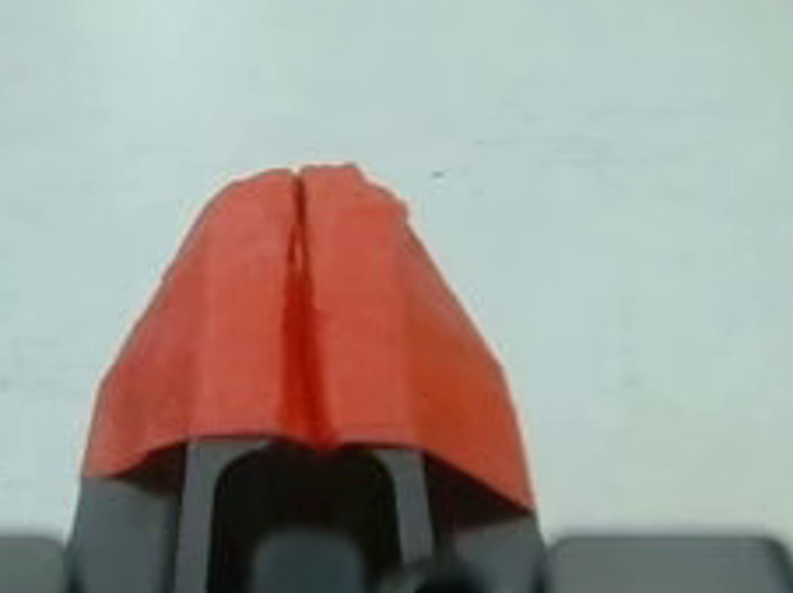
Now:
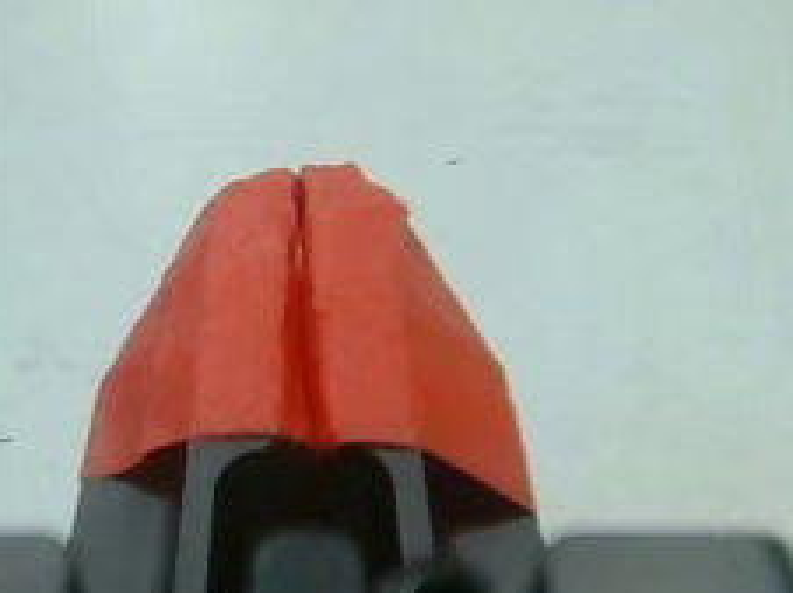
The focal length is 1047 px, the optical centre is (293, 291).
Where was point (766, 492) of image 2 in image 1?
[756, 497]
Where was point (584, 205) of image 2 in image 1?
[567, 217]
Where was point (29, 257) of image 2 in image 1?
[12, 274]
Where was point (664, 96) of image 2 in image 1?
[649, 107]
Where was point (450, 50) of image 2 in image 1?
[436, 63]
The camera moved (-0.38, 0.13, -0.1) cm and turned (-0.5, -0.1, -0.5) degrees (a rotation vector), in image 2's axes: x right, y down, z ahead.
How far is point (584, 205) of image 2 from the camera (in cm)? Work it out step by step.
Same point in image 1: (567, 217)
Lens distortion: small
Without the rotation = (567, 217) rotated by (0.5, 0.1, 0.5) degrees = (570, 210)
Parallax in x = 570 - 584 = -14 px
Pixels from centre = 570 - 293 = 277 px
Depth = (focal length · move right - pixels from centre · move ahead) / parallax = (1047 · (-0.38) - 277 · (-0.1)) / (-14) = (-397.86 - (-27.7)) / (-14) = -370.16 / (-14) = 26.4 cm
